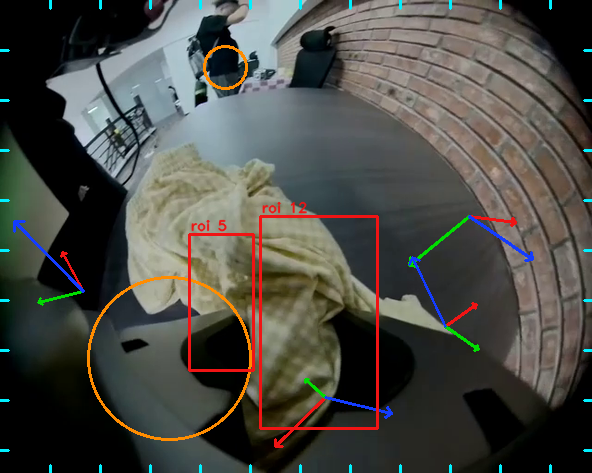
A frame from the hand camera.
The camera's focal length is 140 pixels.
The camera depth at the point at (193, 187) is 0.09 meters.
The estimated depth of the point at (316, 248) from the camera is 0.08 meters.
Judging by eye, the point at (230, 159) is 0.20 meters from the camera.
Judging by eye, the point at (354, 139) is 0.24 meters from the camera.
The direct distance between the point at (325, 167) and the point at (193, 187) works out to 0.17 meters.
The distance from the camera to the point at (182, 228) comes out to 0.08 meters.
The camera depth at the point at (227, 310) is 0.07 meters.
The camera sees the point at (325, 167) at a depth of 0.19 meters.
